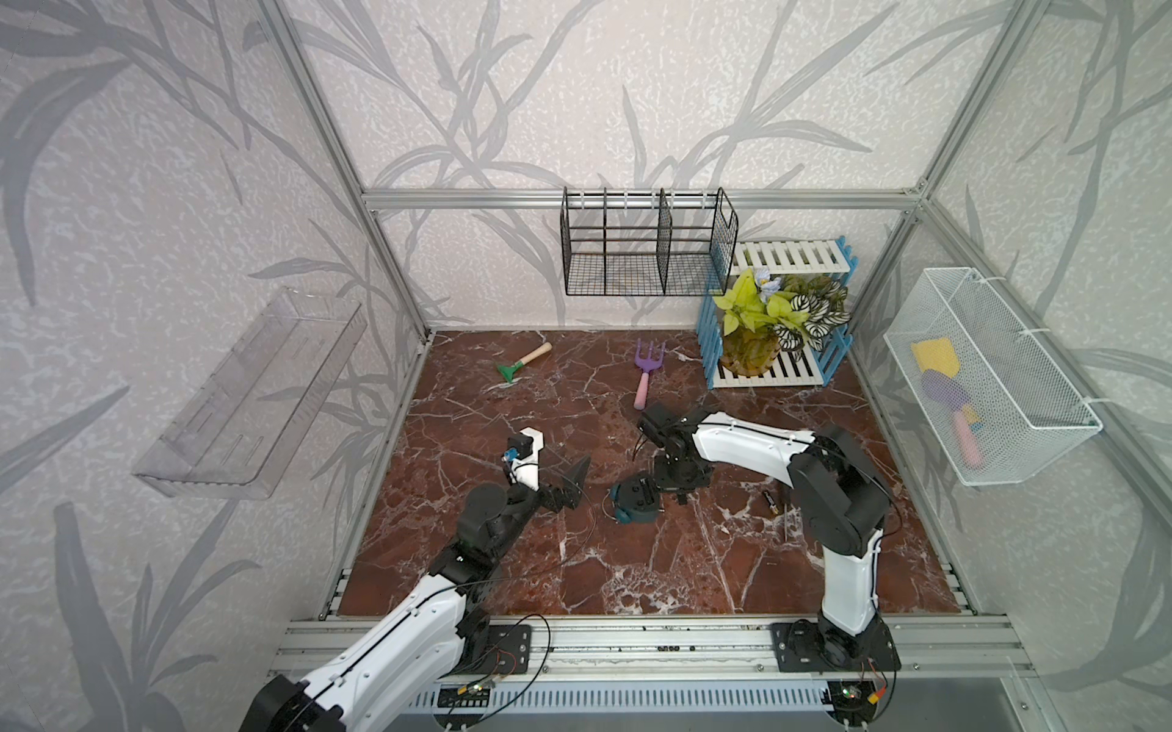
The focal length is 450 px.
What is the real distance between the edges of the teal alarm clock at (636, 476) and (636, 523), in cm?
9.0
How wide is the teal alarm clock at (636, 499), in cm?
10.0
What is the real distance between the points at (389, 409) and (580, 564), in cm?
62.5
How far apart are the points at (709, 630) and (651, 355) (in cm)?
63.0
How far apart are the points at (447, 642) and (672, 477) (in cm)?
43.4
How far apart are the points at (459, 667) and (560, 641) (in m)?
0.192
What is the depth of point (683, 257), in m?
1.129
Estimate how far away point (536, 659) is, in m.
0.747
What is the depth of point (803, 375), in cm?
111.4
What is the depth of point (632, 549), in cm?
86.5
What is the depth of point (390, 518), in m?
0.900
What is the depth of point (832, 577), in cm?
60.1
